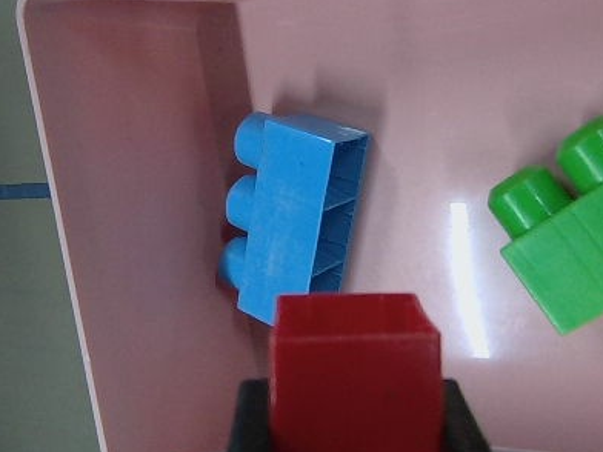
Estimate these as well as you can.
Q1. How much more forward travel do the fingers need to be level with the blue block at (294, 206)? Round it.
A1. Looks like 6 inches.

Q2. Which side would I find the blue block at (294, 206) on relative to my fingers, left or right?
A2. Left for the blue block at (294, 206).

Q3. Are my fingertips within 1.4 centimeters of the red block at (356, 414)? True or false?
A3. false

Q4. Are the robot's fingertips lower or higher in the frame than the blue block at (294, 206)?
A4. The robot's fingertips are lower in the frame.

